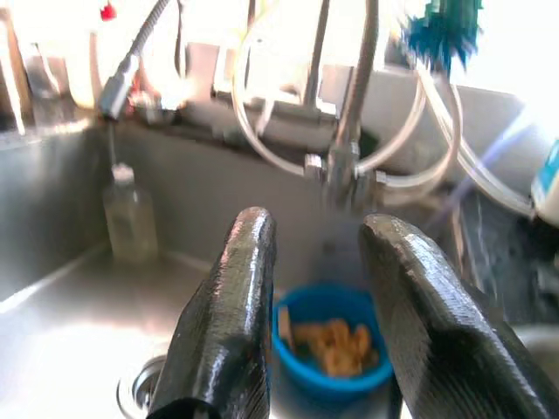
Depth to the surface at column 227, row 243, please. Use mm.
78

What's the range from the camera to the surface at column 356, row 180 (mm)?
277

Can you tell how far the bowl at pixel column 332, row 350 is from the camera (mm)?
455

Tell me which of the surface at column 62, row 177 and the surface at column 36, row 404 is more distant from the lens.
surface at column 62, row 177

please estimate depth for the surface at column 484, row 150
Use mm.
392

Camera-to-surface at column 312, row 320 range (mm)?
502

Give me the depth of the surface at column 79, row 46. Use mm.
532

